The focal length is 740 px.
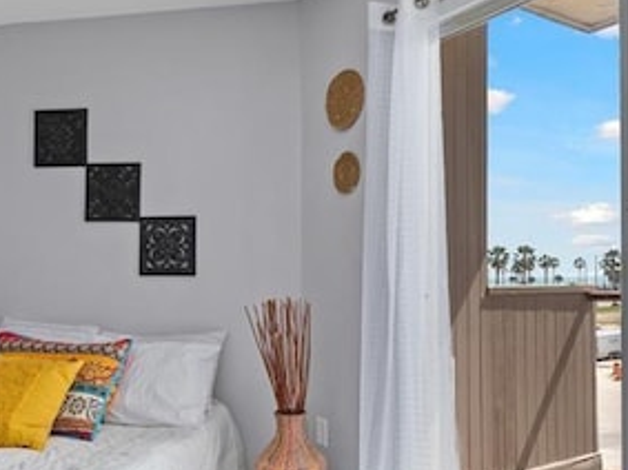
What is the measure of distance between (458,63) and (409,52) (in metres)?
0.29

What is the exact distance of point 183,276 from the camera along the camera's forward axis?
12.9ft

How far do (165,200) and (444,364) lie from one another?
1892 mm

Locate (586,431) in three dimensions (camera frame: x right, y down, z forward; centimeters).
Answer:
(105, 76, 283)

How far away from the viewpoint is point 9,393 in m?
2.92

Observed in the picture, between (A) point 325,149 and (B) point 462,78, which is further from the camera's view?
(A) point 325,149

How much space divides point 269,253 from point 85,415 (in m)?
1.24

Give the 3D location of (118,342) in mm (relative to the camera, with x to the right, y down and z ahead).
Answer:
(-911, 506, 3470)

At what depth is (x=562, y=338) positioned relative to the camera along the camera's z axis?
2990mm

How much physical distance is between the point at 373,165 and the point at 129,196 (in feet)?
5.24

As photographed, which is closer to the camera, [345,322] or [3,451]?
[3,451]

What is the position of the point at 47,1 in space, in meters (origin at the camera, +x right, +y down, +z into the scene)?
(-1.36, -1.19, 3.86)

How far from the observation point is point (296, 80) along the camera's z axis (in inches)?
152

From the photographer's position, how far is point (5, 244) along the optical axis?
166 inches

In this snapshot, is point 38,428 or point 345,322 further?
point 345,322

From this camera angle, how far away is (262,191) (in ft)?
12.6

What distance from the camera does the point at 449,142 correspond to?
3029mm

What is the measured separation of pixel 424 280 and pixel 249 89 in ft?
5.41

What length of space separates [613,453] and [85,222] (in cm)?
288

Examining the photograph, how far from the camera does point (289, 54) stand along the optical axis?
387 cm

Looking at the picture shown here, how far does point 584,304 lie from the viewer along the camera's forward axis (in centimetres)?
279
